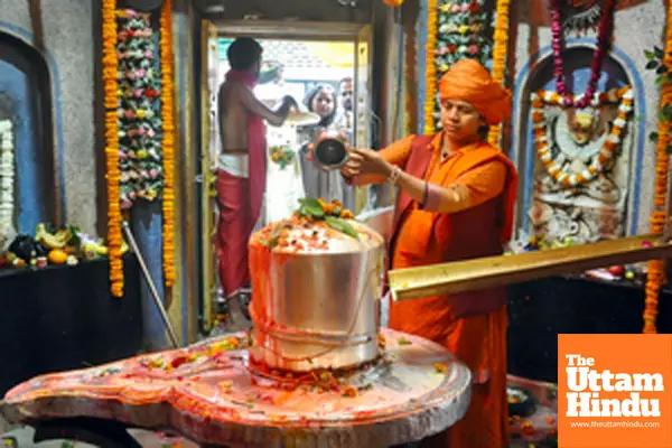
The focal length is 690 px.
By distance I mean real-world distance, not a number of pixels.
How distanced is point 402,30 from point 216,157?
5.59ft

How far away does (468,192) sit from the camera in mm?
2914

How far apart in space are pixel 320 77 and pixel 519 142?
5.22 feet

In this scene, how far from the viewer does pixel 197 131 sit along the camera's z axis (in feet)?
17.5

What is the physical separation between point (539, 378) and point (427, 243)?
2116 mm

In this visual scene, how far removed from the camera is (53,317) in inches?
174

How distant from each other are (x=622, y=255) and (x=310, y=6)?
330cm

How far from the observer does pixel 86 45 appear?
4.89 metres

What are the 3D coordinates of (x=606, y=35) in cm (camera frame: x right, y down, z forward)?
(171, -119, 438)

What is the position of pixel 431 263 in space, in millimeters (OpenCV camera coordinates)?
(429, 178, 3105)

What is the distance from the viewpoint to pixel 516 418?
4.23 m

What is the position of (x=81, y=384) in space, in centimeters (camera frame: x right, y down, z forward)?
(-88, 55, 238)

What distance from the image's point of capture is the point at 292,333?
2326 mm

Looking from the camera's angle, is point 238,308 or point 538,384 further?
point 238,308

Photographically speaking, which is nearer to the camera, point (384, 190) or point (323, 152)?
point (323, 152)

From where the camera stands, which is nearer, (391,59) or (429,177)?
(429,177)

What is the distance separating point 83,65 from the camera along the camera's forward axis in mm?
4891

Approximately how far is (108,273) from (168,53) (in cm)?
162

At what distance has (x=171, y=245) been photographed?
5168 millimetres

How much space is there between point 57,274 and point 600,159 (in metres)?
3.58

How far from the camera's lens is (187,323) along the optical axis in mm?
5402

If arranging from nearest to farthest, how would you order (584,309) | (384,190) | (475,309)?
(475,309) → (584,309) → (384,190)

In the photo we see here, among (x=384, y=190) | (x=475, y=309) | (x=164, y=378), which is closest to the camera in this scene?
(x=164, y=378)
